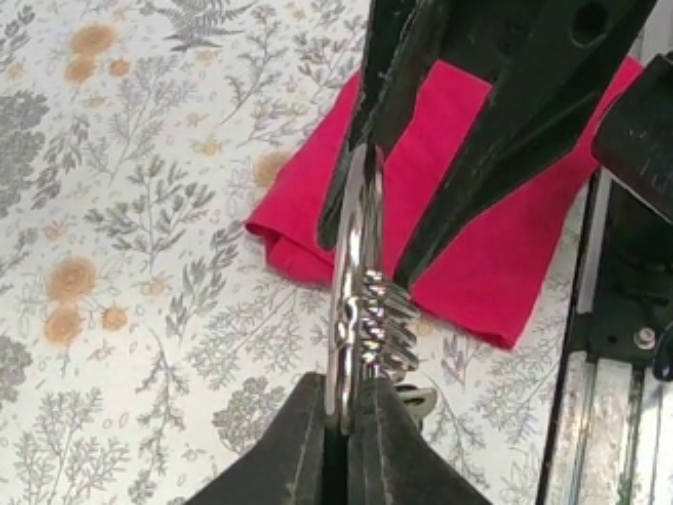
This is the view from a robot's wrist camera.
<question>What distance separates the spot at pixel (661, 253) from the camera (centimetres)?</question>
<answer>That's 52.6 centimetres.</answer>
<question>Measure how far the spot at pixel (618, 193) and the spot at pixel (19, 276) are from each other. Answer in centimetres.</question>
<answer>~45.1 centimetres</answer>
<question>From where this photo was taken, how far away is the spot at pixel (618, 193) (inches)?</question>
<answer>That's 21.6 inches.</answer>
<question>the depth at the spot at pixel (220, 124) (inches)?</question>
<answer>Estimated at 27.2 inches.</answer>
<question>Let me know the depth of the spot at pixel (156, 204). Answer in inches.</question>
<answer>Roughly 25.5 inches.</answer>
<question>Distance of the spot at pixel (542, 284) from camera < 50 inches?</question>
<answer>yep</answer>
